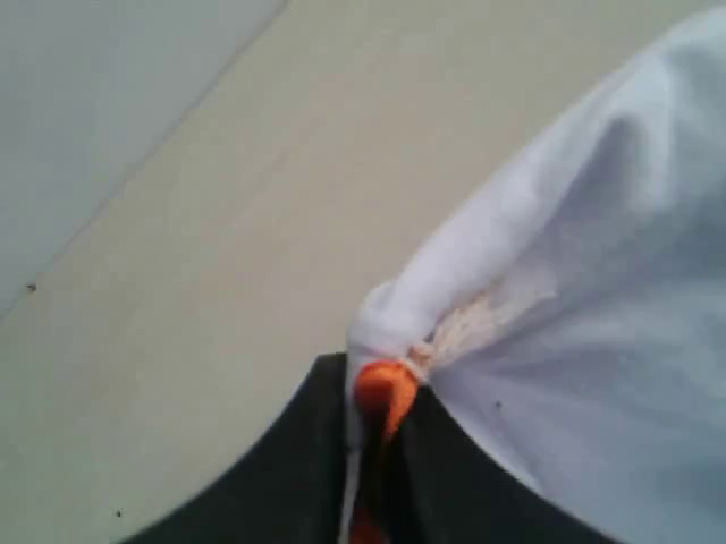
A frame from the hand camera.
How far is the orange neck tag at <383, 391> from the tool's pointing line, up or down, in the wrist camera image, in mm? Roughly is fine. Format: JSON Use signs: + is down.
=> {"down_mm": -17}
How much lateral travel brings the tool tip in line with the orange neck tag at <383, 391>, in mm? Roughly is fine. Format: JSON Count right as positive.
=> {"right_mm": 2}
